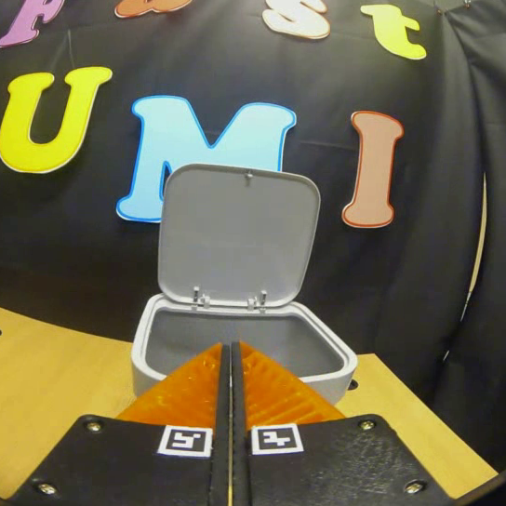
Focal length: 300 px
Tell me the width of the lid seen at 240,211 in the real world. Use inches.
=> 7.3 in
